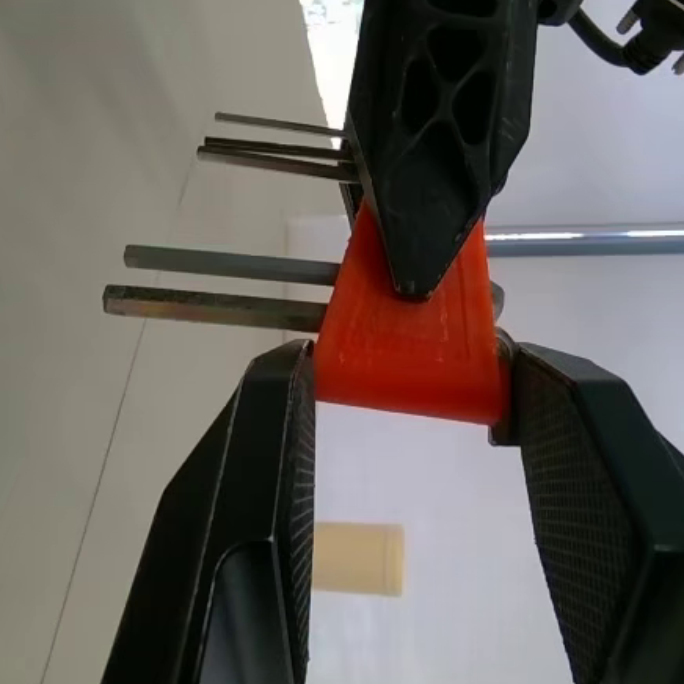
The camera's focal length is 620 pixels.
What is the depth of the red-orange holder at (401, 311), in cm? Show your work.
Actual span: about 2.7 cm
Edges: (332, 300), (495, 327)
Span in the image = sqrt((495 - 332)^2 + (327 - 300)^2) = 165 px
Depth = focal length * actual span / span in the image = 620 * 2.7 / 165 = 10.1 cm
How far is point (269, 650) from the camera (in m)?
0.07
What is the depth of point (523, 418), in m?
0.09
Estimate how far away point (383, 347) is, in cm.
9.7
